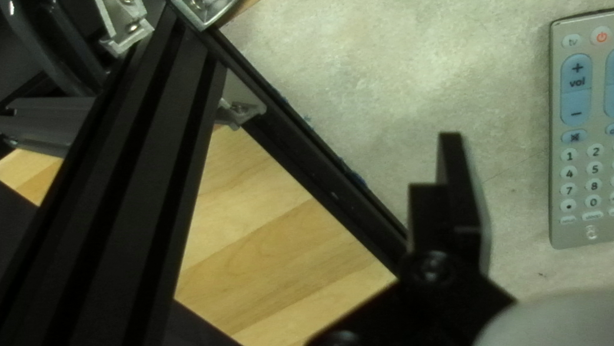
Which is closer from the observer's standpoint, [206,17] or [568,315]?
[568,315]

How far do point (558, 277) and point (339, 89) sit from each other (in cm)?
22.3

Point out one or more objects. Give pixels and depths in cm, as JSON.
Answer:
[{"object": "remote control", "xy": [597, 131], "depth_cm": 32.0}]

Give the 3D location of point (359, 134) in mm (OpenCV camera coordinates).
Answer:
(30, -21, 350)

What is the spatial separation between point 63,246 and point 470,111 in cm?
23.1

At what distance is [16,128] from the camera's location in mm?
336

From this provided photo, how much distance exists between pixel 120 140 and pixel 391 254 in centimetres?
21.2

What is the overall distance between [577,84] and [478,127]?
0.062 meters

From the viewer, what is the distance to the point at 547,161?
35.2cm

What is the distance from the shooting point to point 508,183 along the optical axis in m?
0.374

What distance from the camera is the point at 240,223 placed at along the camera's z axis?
39.5cm

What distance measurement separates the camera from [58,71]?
0.954 feet

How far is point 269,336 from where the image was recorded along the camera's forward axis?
1.536 feet

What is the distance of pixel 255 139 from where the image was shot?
1.073ft

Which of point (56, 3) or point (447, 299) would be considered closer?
point (447, 299)

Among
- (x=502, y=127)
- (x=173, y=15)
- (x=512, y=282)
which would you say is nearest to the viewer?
(x=173, y=15)

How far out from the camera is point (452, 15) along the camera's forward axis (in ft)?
0.993

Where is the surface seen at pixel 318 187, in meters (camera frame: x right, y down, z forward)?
(0.007, 0.008, 0.350)
